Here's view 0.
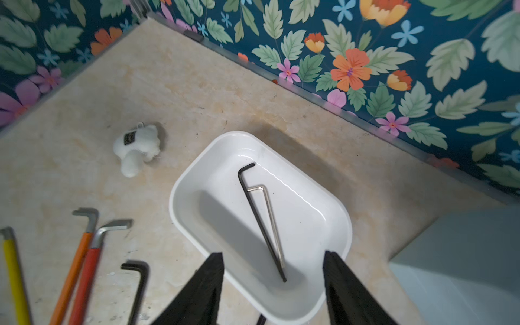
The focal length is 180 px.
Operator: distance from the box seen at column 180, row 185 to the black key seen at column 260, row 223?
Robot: 13 cm.
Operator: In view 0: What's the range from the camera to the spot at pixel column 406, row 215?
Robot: 31 cm.
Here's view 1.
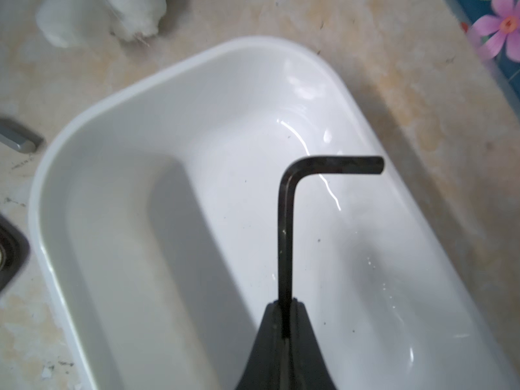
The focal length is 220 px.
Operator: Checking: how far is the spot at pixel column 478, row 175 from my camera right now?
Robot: 17 cm.
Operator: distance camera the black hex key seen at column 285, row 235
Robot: 9 cm.
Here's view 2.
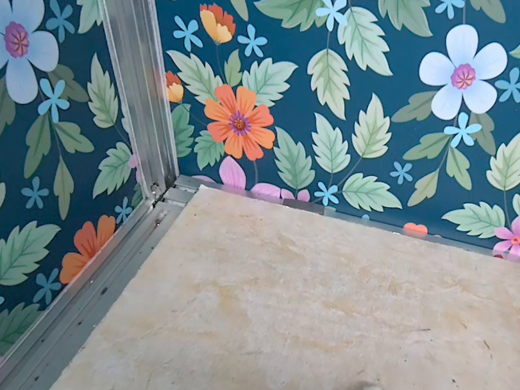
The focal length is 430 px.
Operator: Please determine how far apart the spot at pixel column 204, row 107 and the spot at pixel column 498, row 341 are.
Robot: 42 cm.
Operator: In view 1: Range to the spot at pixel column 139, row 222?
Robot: 16 cm.
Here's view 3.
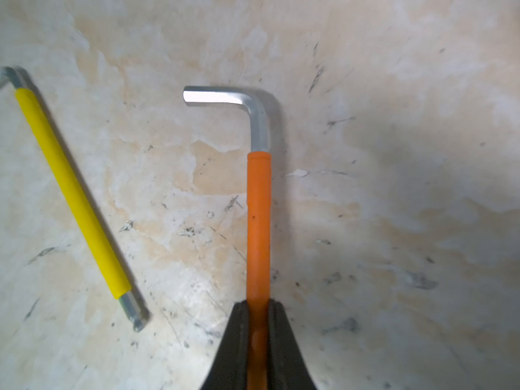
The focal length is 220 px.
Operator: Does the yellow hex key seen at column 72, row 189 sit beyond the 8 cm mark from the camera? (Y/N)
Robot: Y.
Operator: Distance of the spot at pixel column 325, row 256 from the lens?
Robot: 12 cm.
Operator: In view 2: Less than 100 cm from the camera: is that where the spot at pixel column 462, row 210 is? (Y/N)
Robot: Y.
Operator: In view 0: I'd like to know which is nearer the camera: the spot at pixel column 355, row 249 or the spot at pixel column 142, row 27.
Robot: The spot at pixel column 355, row 249.
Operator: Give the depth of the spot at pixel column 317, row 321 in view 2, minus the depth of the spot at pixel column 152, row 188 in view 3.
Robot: 29 cm.
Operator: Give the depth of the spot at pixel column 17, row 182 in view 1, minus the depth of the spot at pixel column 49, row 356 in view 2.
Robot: -26 cm.
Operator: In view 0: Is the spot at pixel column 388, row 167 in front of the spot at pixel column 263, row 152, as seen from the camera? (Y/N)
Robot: N.
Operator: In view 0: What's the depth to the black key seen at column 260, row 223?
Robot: 29 cm.
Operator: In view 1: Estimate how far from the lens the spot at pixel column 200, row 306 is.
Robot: 16 cm.
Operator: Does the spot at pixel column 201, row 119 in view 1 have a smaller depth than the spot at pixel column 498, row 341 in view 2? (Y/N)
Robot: Y.
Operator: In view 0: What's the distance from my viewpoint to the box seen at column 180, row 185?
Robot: 26 cm.
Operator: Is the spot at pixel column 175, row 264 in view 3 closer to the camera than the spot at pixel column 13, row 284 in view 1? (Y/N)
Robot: Y.
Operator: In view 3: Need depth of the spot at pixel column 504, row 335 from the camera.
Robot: 11 cm.
